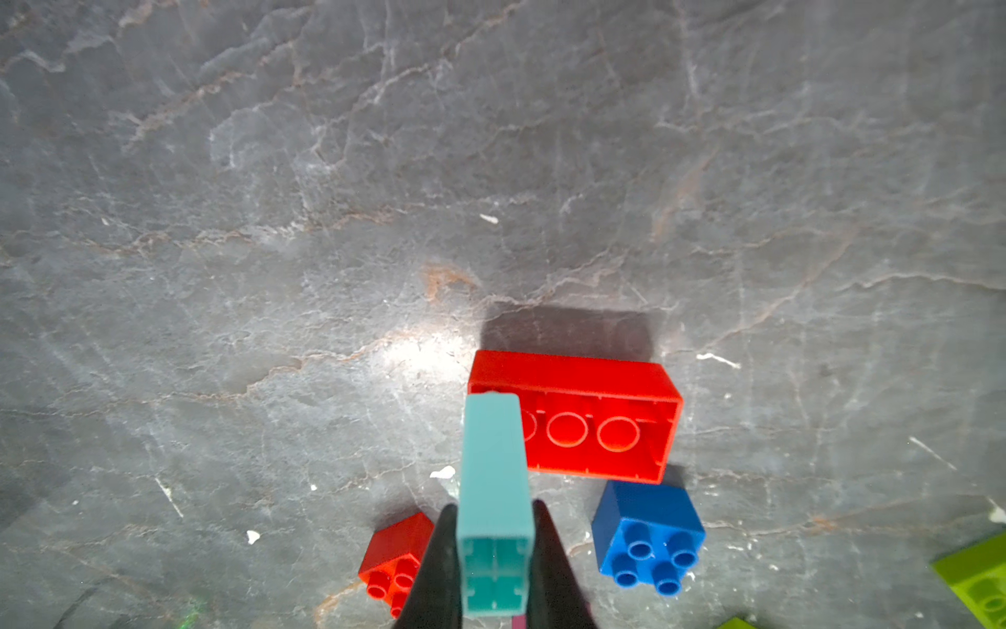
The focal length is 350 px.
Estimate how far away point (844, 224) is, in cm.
10.3
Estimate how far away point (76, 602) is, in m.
0.23
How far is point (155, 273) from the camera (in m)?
0.13
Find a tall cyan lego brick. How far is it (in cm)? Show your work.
Position in the image: (494, 505)
Endpoints: (459, 504), (531, 504)
Size in pixels = 531 - 459 = 72 px
Physical size ≈ 1.5 cm
Distance = focal length × physical size / size in pixels = 350 × 1.5 / 72 = 7.3 cm
